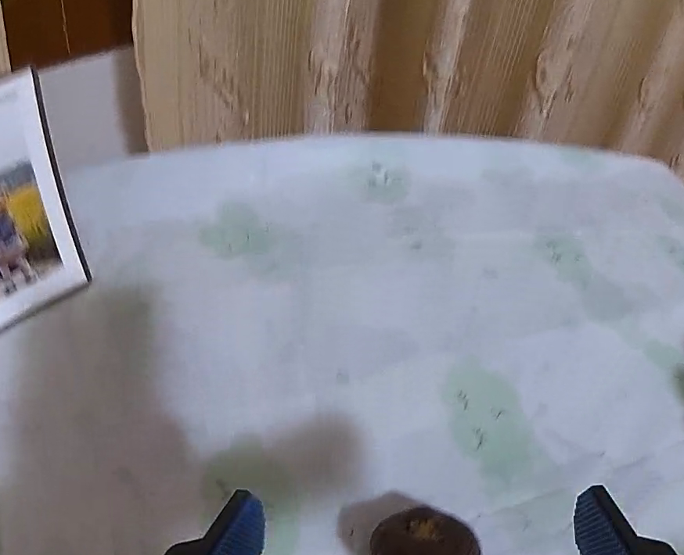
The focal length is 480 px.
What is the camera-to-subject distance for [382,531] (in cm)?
16.8

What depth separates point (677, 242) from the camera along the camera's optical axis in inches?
14.67

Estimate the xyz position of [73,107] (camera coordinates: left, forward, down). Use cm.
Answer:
(37.8, 57.0, -25.1)

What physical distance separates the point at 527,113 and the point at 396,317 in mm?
475

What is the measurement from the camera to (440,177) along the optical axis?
1.298 feet

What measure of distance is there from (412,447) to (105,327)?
19.0 cm

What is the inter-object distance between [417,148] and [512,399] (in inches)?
9.64

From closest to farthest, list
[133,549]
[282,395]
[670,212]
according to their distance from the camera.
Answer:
[133,549]
[282,395]
[670,212]

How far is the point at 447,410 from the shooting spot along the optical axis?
0.759ft

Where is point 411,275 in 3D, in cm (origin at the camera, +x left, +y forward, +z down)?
(-4.4, 30.5, -0.1)

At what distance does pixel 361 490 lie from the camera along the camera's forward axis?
199mm

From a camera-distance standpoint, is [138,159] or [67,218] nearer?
[67,218]

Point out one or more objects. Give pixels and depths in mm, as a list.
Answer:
- dark purple fruit [424, 549]: 154 mm
- table [424, 288]: 298 mm

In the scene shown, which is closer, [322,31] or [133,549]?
[133,549]

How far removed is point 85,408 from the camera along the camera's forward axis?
224 millimetres

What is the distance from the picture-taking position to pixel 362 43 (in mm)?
611

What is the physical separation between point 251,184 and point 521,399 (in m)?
0.251

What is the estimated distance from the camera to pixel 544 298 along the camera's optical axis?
0.976 feet
